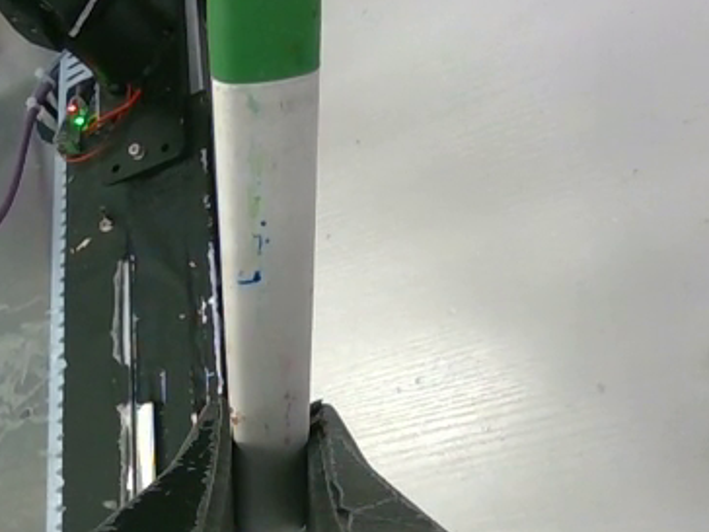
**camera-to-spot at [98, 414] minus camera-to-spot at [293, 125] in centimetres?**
35.1 cm

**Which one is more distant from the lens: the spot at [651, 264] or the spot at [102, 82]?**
the spot at [102, 82]

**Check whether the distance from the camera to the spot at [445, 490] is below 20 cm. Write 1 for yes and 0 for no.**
0

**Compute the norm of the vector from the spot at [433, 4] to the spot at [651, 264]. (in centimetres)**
20.5 cm

